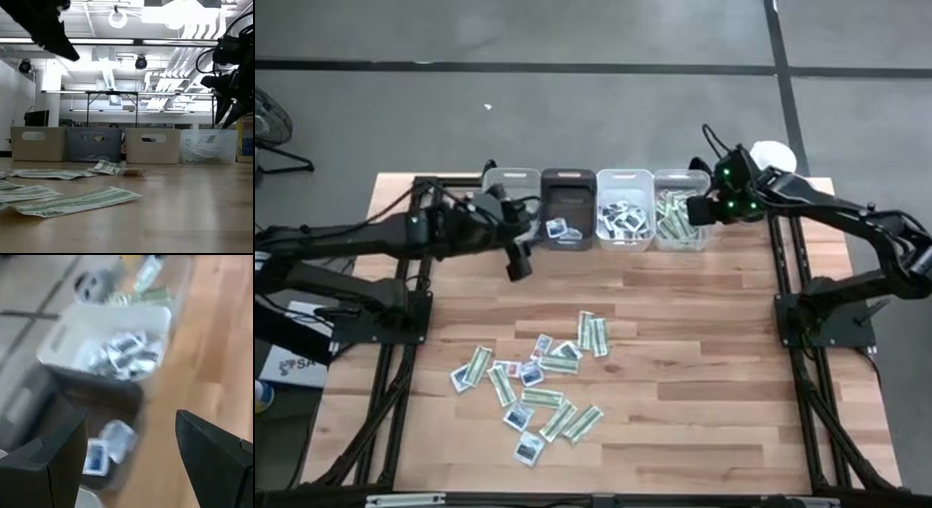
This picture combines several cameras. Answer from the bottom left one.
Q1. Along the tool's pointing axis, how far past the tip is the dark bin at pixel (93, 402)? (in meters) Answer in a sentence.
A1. Only counting the approach direction, the dark bin at pixel (93, 402) is forward of the fingertip plane by 0.260 meters.

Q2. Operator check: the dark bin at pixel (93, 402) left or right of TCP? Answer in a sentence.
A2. With respect to the fingers, the dark bin at pixel (93, 402) is located on the left.

